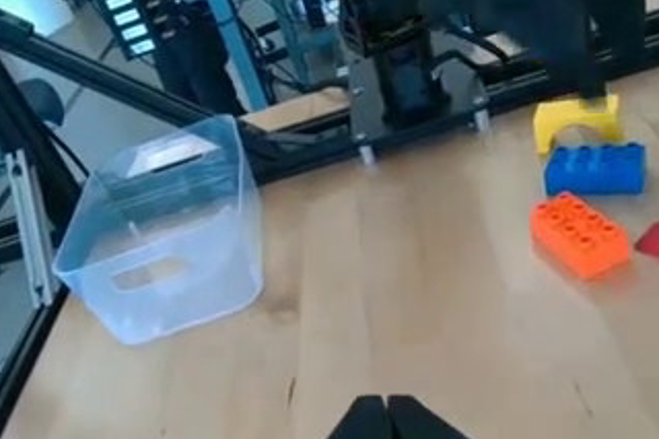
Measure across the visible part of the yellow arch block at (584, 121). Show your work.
Real size ≈ 6.0 cm
Endpoints: (536, 129), (617, 116)
Size in the image = √((617 − 536)² + (129 − 116)²) = 82 px
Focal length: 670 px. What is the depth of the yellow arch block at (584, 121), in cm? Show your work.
Distance from the camera = focal length × real size / size in the image = 670 × 6.0 / 82 = 49.0 cm
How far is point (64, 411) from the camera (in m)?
0.481
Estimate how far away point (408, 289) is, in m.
0.459
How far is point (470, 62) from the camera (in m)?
0.620
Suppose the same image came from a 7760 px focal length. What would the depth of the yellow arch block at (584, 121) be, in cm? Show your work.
Distance from the camera = focal length × real size / size in the image = 7760 × 6.0 / 82 = 567.8 cm
